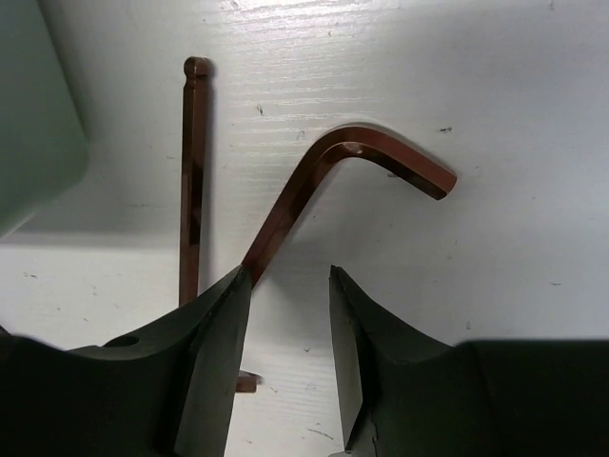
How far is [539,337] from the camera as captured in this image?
0.151 metres

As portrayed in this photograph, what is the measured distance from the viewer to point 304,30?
11.4 centimetres

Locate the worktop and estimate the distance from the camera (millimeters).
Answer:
[514,114], 113 millimeters

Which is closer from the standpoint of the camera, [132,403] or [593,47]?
[132,403]

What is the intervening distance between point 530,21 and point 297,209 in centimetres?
9.2

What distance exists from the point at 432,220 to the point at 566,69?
5.9 cm

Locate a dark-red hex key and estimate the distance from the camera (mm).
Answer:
(318, 176), 135 mm

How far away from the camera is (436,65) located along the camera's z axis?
11.1cm

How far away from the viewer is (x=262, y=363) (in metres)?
0.195

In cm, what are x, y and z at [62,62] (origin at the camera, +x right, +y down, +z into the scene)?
(-8.9, -6.3, 13.6)

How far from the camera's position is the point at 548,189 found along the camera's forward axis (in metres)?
0.122

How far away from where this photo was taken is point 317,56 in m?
0.117

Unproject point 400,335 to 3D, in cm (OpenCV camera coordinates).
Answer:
(2.1, 2.2, 8.1)

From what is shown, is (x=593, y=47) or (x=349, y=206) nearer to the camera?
(x=593, y=47)

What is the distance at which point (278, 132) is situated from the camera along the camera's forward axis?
0.132 meters

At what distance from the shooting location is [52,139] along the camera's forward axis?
5.28 inches

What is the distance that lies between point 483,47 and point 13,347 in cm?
12.5

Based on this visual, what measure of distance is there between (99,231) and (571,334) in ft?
0.685
